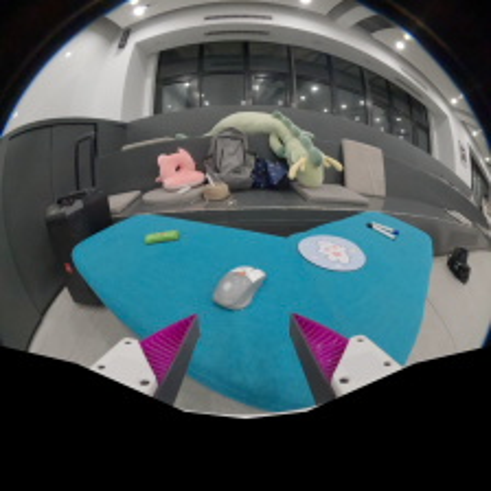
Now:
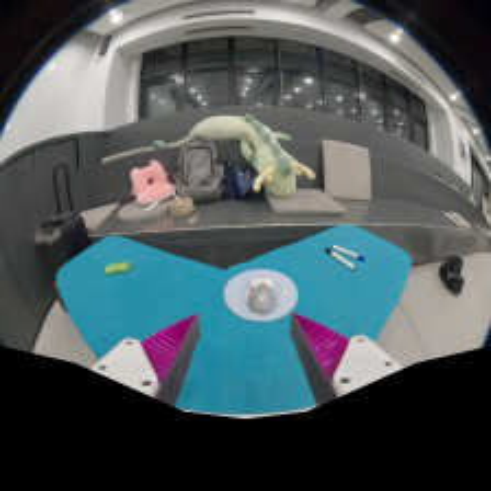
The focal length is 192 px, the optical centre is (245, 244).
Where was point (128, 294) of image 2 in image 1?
[184, 258]
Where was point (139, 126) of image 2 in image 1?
[158, 119]
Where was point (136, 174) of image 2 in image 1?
[164, 160]
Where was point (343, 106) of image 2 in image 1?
[350, 112]
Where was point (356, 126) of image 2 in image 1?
[365, 129]
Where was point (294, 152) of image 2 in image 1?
[321, 147]
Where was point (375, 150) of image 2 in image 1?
[386, 151]
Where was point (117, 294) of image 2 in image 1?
[168, 259]
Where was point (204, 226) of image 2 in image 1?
[246, 207]
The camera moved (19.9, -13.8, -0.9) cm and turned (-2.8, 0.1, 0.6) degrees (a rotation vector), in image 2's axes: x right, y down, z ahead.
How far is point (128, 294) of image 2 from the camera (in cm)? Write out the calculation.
In image 1: (184, 258)
Lens distortion: too large to triangulate
Depth ≈ 49.1 cm
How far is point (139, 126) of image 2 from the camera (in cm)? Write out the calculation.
In image 1: (158, 119)
Lens distortion: too large to triangulate
Depth ≈ 150.2 cm
